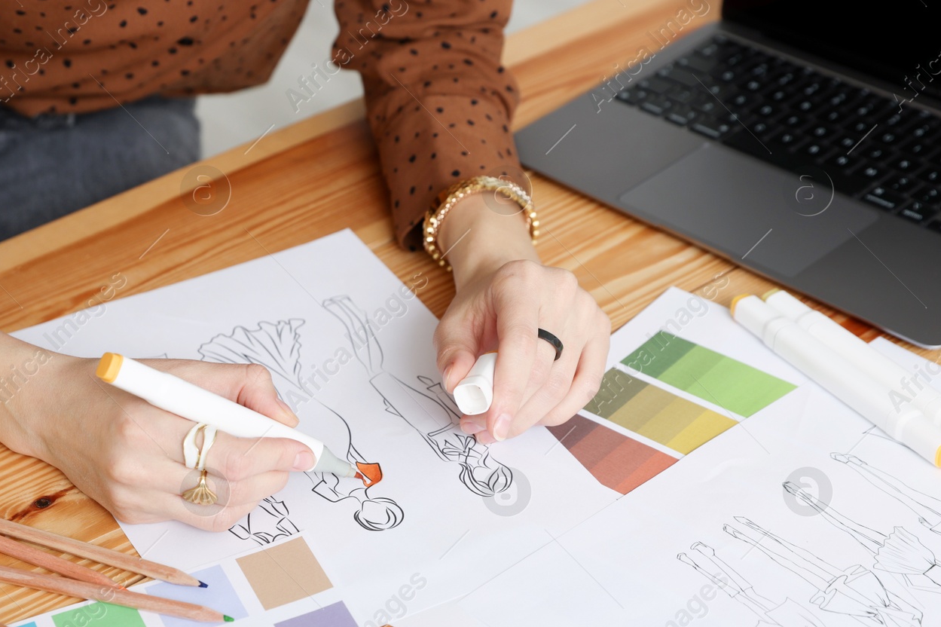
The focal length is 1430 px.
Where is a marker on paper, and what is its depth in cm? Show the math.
Position in the image: (211, 409)
Edge pixels: (100, 363), (380, 476)
Size in pixels = √((380 − 100)² + (476 − 363)²) = 302 px
Real size ≈ 11.8 cm
Depth = focal length × real size / size in pixels = 1430 × 11.8 / 302 = 55.9 cm
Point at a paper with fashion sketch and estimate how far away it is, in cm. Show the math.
Position in the image: (358, 415)
Edge pixels: (136, 295), (536, 545)
Size in pixels = √((536 − 136)² + (545 − 295)²) = 472 px
Real size ≈ 20.9 cm
Depth = focal length × real size / size in pixels = 1430 × 20.9 / 472 = 63.3 cm
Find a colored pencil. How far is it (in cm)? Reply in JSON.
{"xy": [62, 585], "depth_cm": 56.1}
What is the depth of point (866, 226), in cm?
69.2
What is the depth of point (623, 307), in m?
0.690
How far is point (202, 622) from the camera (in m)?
0.552
